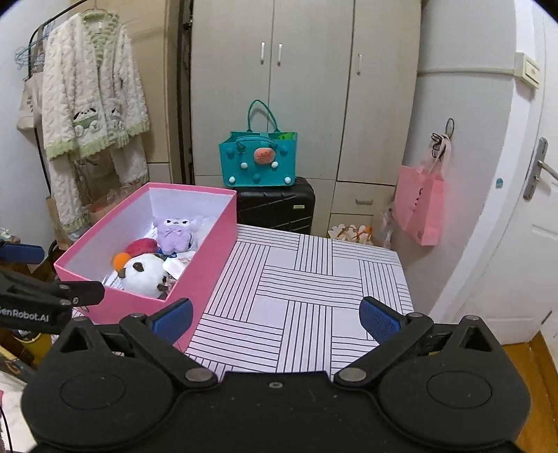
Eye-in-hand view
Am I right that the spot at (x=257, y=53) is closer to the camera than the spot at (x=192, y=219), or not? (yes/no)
no

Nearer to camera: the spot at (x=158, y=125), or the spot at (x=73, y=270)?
the spot at (x=73, y=270)

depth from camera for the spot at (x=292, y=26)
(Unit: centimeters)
about 82.6 cm

